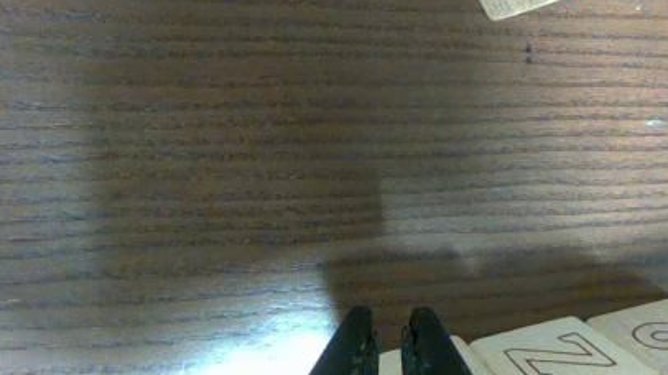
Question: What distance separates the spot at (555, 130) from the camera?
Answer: 0.120 meters

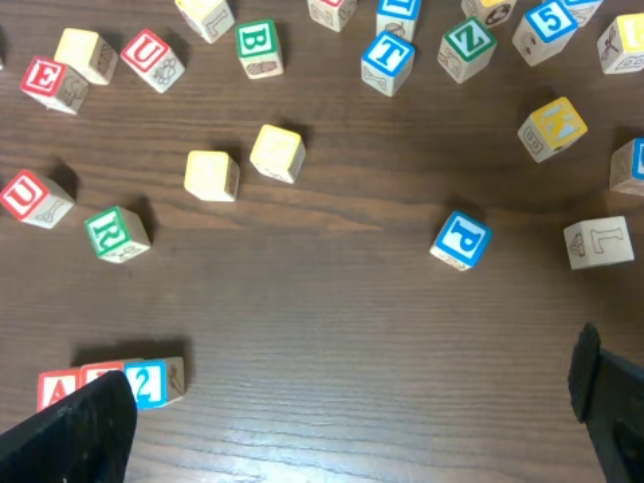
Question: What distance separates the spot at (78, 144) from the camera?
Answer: 0.369 meters

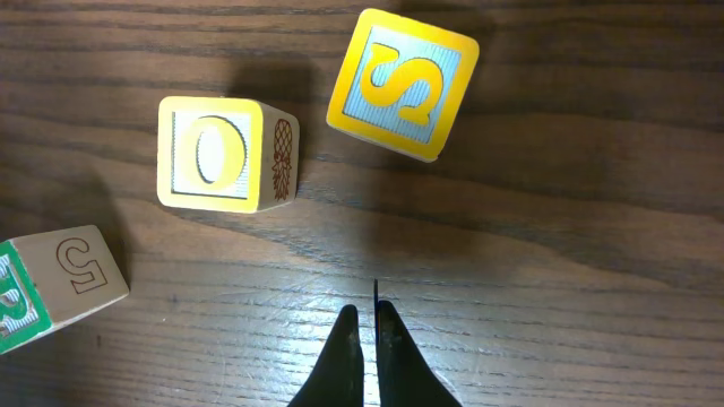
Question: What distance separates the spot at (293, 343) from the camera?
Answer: 0.130 meters

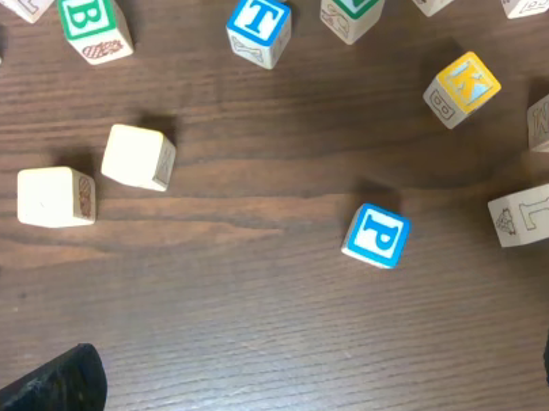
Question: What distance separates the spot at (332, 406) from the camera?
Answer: 0.261 meters

